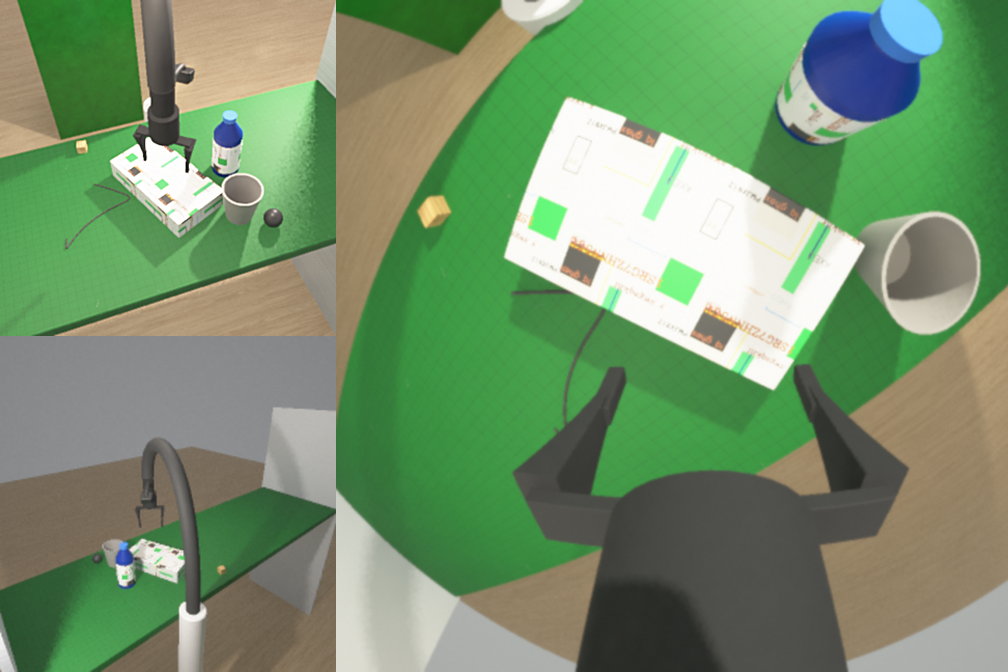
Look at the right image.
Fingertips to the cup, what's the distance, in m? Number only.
0.228
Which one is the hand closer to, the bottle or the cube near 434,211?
bottle
